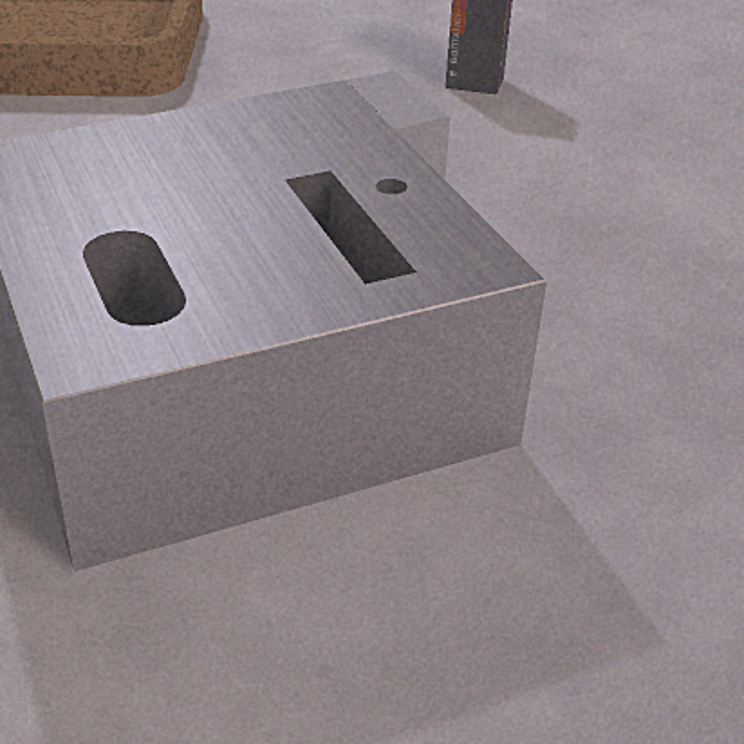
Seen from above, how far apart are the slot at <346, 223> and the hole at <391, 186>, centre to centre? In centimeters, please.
2.5 centimetres.
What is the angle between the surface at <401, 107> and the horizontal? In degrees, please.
0 deg.
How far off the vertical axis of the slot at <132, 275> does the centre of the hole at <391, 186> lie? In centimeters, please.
8.5 centimetres.
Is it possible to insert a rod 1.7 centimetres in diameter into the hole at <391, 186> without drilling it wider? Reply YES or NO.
NO.
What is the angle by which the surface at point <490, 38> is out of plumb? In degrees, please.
0 deg.
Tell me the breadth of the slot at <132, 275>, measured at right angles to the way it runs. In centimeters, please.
2.1 centimetres.
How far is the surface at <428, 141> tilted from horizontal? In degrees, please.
90 deg.
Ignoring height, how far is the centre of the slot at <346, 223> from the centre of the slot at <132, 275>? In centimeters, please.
6.3 centimetres.
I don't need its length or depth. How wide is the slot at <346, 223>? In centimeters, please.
1.5 centimetres.
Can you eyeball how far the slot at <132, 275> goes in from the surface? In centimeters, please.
2.7 centimetres.
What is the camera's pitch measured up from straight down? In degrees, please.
51 deg.
